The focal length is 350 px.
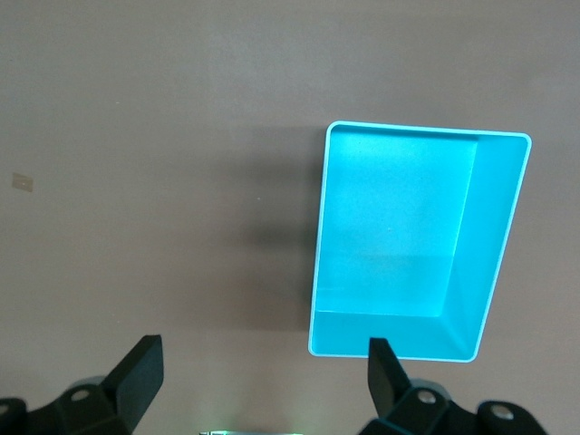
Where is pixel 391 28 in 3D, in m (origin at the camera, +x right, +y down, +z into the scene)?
(0.131, -0.252, 0.460)

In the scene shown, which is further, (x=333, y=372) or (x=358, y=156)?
(x=333, y=372)

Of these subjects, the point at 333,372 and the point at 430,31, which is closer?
the point at 430,31

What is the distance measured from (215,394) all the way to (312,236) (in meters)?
0.35

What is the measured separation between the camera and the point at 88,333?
1.953 feet

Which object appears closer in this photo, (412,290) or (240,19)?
(240,19)

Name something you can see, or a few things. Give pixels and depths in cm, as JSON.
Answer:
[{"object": "cyan bin", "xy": [495, 235], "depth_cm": 45.7}]

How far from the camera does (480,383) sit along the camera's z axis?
2.070 ft

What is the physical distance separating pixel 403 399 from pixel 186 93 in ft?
1.56

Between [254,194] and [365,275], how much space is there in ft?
0.72

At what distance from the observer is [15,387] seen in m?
0.63

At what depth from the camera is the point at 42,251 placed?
551 millimetres

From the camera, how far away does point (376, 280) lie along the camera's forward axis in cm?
56.8

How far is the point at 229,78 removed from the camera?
47.7 cm

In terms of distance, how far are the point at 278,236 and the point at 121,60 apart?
1.076 ft

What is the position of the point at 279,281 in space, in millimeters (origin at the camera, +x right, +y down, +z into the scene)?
(-20, 101, 568)

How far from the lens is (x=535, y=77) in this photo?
478mm

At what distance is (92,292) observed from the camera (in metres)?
0.57
